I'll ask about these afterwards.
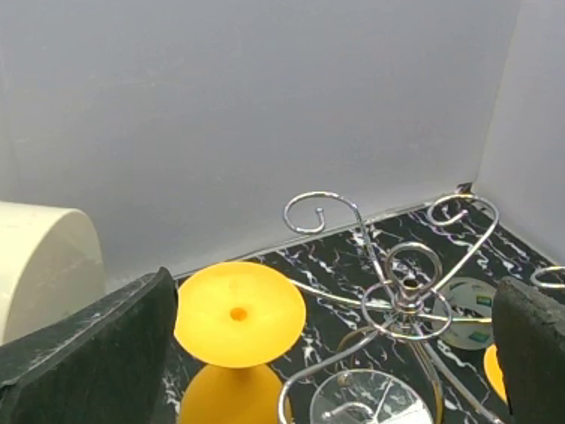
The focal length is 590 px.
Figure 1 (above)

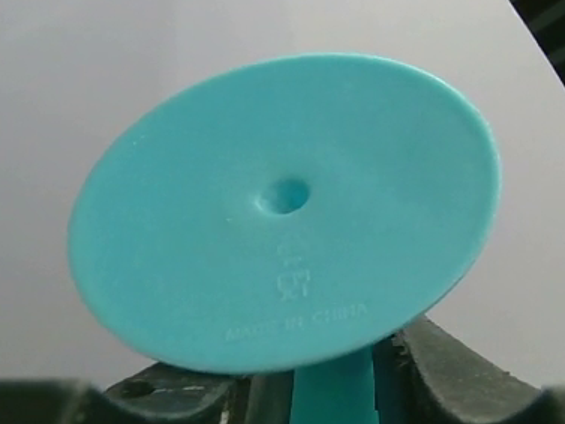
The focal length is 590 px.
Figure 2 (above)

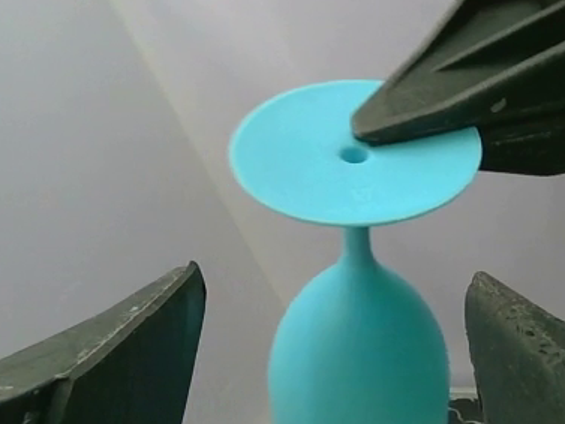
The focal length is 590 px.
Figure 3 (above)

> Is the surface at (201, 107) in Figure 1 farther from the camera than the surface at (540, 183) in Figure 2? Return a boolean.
True
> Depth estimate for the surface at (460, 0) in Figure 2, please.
604 millimetres.
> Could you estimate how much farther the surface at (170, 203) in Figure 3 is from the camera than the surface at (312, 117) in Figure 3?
662 millimetres.
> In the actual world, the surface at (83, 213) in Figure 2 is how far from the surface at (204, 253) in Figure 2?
24 millimetres.
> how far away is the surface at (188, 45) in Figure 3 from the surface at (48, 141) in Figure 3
208 millimetres.
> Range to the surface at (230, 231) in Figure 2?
96 millimetres.
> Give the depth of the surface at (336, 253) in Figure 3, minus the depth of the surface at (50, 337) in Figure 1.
733 millimetres.
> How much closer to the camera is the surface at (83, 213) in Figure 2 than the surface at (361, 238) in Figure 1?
863 millimetres.
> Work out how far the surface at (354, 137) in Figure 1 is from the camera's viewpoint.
944 millimetres.
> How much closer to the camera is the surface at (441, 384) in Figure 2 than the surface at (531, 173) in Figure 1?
920 millimetres.
